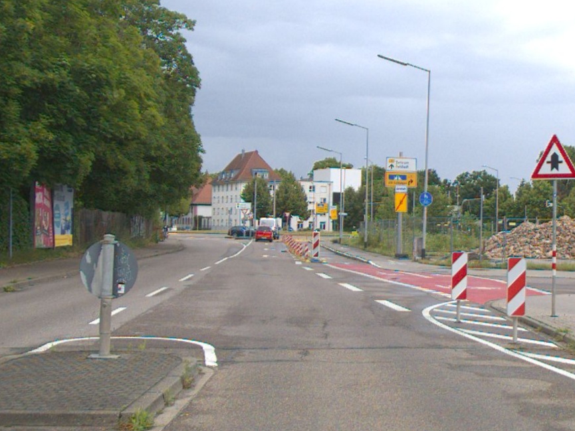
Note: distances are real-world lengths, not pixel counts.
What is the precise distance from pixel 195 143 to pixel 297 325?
46.1m

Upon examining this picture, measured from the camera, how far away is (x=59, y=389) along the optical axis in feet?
30.0

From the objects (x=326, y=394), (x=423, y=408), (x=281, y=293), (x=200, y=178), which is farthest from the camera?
(x=200, y=178)

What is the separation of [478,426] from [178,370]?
11.8 ft

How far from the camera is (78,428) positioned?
8.19 meters

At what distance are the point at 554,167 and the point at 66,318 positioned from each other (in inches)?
332

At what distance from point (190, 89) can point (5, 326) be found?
48562mm

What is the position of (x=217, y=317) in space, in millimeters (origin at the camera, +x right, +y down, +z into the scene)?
(-1138, 1604, 17825)

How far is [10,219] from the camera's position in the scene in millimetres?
35775

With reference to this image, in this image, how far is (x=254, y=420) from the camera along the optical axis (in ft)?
27.4

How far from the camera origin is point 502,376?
10.9 metres

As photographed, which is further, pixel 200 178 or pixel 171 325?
pixel 200 178

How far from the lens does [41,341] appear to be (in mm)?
14326

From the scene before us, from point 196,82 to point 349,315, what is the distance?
48.5 meters

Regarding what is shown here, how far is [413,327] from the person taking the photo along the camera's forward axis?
685 inches

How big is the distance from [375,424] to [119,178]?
35.3m

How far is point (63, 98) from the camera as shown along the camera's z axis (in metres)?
31.0

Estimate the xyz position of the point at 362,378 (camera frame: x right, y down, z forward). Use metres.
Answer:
(0.76, 1.57, 10.79)

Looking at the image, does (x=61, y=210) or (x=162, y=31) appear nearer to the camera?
(x=61, y=210)

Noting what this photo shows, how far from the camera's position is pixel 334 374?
1123 cm

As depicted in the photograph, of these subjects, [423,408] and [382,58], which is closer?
[423,408]

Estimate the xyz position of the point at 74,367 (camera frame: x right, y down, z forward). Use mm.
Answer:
(-2015, 1386, 10477)

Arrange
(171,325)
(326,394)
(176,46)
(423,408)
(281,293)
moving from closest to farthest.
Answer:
1. (423,408)
2. (326,394)
3. (171,325)
4. (281,293)
5. (176,46)
